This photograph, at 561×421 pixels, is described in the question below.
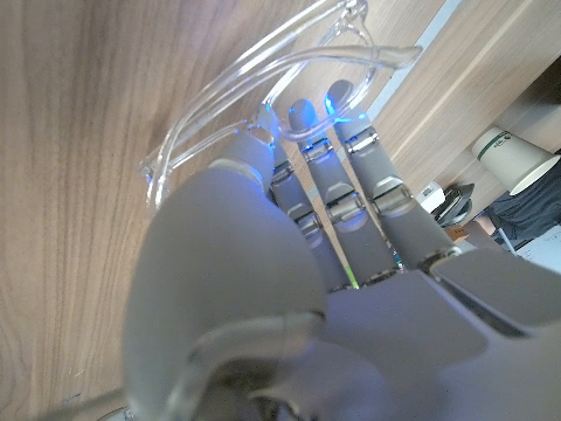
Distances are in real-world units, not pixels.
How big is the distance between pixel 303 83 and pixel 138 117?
124mm

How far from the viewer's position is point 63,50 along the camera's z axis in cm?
12.9

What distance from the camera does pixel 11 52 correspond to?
4.73 inches

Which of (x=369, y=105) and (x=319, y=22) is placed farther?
(x=369, y=105)

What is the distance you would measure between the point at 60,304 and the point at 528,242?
2087 mm

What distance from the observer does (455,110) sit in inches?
13.67

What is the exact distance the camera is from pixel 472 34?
0.27m

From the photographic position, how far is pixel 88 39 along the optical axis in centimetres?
13.1

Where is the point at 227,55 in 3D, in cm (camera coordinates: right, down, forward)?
(-3.4, -9.0, 16.8)

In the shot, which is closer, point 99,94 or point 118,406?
point 99,94

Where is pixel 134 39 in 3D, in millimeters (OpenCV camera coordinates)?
(-79, -84, 140)

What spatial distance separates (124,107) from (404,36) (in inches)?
8.80

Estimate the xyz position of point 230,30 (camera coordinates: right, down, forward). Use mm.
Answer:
(-30, -99, 160)

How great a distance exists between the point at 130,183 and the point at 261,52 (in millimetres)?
129

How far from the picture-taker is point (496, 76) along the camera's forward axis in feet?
1.11

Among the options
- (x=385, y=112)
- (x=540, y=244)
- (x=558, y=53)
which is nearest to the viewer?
(x=385, y=112)

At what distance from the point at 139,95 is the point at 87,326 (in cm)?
27.4

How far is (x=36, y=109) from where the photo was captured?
0.14 meters

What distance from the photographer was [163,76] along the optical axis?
0.518ft

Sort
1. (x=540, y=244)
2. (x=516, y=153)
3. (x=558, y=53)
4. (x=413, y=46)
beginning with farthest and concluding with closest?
1. (x=540, y=244)
2. (x=516, y=153)
3. (x=558, y=53)
4. (x=413, y=46)

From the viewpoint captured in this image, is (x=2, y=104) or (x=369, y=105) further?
(x=369, y=105)

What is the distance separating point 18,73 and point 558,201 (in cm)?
168.9

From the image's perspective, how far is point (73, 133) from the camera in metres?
0.15
